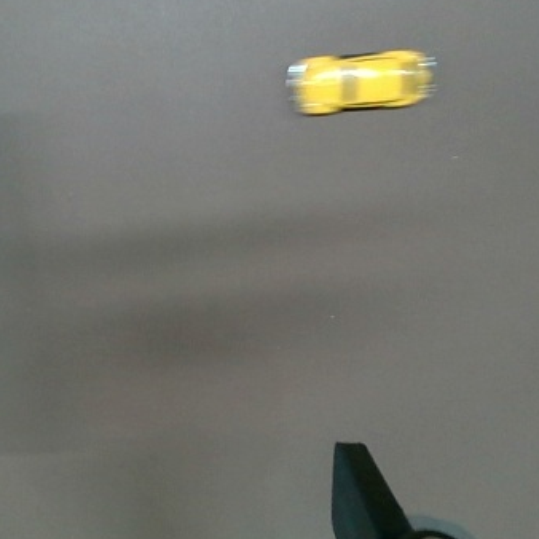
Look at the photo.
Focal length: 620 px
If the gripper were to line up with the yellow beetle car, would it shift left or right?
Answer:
right
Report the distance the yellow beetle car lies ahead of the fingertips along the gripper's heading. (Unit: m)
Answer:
0.373
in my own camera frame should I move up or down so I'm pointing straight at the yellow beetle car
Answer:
up
